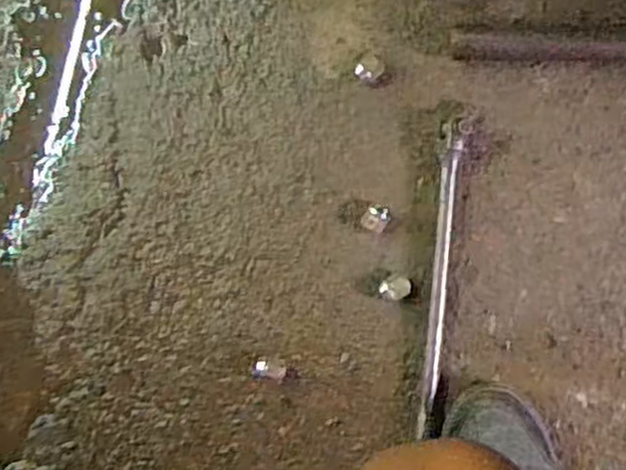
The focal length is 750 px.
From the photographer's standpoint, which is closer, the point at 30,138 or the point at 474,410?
the point at 474,410

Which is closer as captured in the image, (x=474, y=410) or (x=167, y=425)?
(x=474, y=410)

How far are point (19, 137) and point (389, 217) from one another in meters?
0.376

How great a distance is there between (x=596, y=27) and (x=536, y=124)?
0.331 ft

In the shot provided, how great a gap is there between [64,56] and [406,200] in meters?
0.370

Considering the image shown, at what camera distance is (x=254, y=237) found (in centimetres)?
70.8

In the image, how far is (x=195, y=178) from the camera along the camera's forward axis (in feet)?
2.374

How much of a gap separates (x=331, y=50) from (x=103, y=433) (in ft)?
1.369

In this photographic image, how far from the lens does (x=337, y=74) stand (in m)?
0.702

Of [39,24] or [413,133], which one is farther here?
[39,24]

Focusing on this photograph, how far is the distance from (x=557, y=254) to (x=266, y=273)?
0.263m

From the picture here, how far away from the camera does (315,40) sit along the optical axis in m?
0.708

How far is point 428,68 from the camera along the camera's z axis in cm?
67.6

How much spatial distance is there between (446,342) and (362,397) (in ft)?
0.310

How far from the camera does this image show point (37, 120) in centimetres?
76.6

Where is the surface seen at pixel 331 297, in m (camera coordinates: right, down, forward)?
(0.018, 0.057, 0.693)

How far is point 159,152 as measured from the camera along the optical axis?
2.397 feet

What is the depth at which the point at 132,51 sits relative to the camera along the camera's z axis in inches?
29.43

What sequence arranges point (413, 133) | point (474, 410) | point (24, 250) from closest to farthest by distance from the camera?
1. point (474, 410)
2. point (413, 133)
3. point (24, 250)

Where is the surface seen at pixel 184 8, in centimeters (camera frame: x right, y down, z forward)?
(-12.3, -21.8, 73.4)

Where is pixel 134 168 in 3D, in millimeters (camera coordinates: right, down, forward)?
(-171, -64, 739)

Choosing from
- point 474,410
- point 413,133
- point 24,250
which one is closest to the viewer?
point 474,410

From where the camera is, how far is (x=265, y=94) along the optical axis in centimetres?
71.5
